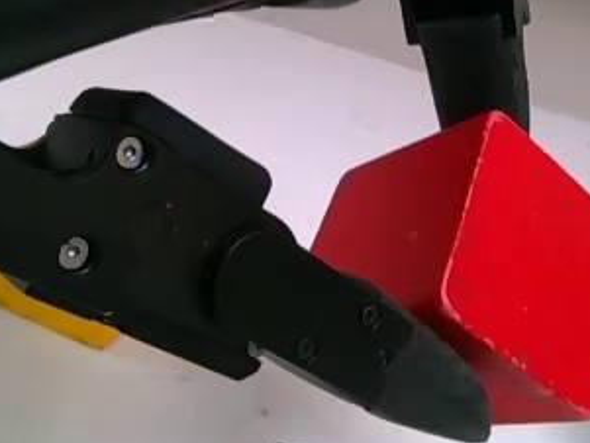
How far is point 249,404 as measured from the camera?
24.3 cm

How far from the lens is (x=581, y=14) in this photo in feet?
2.047

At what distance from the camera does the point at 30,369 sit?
23.1cm

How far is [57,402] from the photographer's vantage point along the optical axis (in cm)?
22.3

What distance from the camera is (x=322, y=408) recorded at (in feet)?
0.822

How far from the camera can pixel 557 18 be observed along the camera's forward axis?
62.6cm
